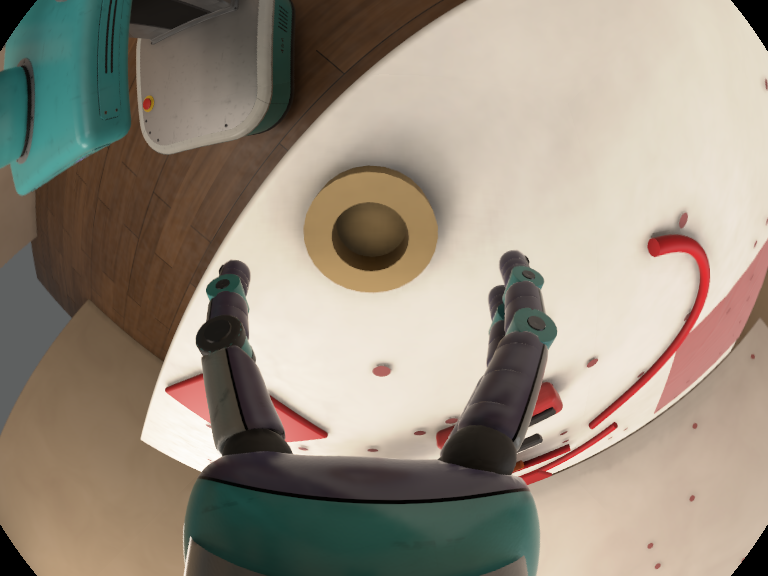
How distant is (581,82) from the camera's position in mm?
91

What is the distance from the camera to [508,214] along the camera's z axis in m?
0.14

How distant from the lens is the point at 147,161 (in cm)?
70.2

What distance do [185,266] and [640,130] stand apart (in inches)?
55.17

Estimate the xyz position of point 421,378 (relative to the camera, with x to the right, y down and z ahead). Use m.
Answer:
(0.034, 0.083, 0.239)

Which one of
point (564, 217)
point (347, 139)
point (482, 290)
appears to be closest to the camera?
point (347, 139)

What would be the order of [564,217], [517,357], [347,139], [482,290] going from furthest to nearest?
[482,290], [564,217], [347,139], [517,357]

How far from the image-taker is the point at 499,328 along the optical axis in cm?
9.9

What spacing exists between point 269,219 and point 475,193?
4.66 inches

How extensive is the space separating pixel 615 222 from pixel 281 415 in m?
0.37

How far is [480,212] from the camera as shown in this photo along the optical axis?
0.473 ft

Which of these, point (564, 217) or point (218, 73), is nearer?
point (564, 217)

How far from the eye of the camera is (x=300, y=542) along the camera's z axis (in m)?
0.02

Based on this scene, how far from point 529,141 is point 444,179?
0.176 ft

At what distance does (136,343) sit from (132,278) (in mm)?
680

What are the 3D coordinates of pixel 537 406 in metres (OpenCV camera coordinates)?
(0.165, 0.127, 0.241)

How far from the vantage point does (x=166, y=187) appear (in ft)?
2.56

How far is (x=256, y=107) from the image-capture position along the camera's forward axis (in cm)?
46.8

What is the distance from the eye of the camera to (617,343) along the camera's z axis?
0.22 meters

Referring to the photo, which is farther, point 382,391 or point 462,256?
point 382,391

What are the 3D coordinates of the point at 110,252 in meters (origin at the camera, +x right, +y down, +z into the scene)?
(-1.487, -0.193, 0.933)

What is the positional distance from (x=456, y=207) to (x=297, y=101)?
0.79m
